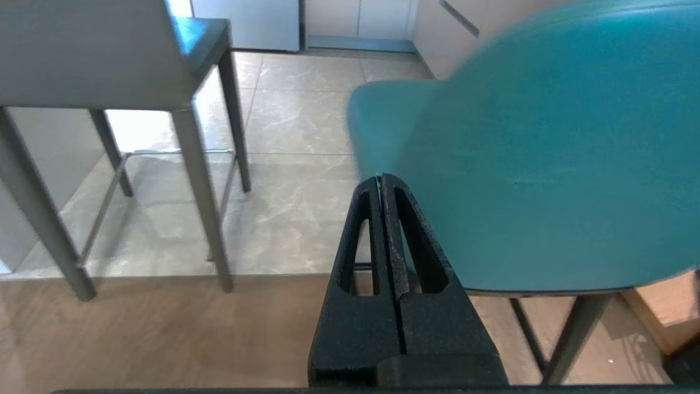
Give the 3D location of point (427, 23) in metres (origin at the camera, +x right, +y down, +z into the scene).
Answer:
(0.455, -1.012, 2.101)

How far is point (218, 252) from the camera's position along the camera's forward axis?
89.4 centimetres

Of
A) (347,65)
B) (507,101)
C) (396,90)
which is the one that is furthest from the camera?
(347,65)

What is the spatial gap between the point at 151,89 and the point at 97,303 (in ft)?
2.104

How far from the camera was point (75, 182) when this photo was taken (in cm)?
123.1

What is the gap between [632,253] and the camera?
0.319 metres

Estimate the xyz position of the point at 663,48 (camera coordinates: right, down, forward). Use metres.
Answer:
(0.151, -0.072, 0.172)

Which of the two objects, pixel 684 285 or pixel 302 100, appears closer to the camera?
pixel 684 285

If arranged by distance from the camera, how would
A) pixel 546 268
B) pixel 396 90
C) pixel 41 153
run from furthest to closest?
pixel 41 153
pixel 396 90
pixel 546 268

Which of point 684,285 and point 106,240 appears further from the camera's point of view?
point 106,240

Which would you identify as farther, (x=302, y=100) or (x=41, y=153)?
(x=302, y=100)

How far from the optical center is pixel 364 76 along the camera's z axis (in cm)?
215.6

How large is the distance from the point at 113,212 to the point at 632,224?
4.378 feet

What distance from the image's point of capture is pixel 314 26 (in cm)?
233.9

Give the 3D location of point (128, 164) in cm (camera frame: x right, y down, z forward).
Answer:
(-83.1, -12.1, 135.9)

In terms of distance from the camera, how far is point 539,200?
271mm

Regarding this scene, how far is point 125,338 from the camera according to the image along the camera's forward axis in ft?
2.862

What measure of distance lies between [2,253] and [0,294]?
4.09 inches

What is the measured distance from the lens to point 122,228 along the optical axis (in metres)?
1.128

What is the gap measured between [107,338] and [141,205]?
478mm

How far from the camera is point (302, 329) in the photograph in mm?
928

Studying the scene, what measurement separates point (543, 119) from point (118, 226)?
1250 mm

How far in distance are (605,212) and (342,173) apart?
1.191 metres
